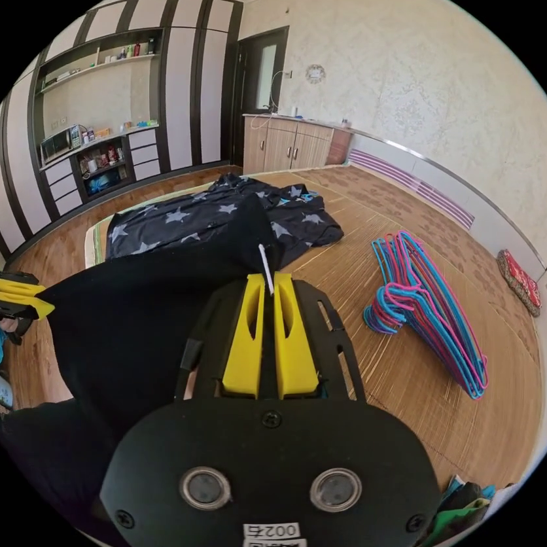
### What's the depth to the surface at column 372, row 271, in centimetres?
49 cm or so.

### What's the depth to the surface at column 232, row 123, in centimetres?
259 cm or so.

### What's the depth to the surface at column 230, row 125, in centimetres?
259 cm or so.

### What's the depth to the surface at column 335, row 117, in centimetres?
152 cm or so.

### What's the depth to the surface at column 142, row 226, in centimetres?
51 cm or so.

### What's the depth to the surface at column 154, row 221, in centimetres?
54 cm or so.

